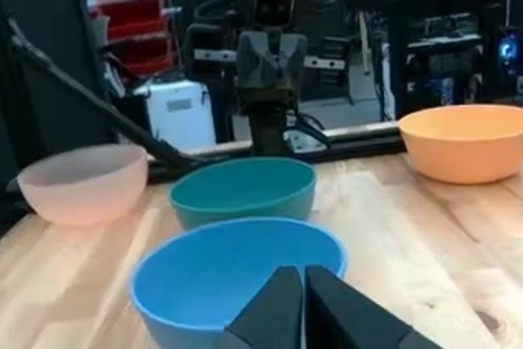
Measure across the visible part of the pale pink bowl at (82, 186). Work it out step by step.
True size ~ 15.3 cm
Edges: (27, 200), (147, 172)
Apparent size = sqrt((147 - 27)**2 + (200 - 172)**2) = 123 px
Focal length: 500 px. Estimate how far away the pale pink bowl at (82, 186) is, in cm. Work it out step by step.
Distance = focal length * true size / apparent size = 500 * 15.3 / 123 = 62.2 cm
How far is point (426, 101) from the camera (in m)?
2.673
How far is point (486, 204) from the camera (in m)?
0.543
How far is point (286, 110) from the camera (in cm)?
73.0
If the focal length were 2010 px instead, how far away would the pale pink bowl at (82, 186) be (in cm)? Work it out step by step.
Distance = focal length * true size / apparent size = 2010 * 15.3 / 123 = 250.0 cm
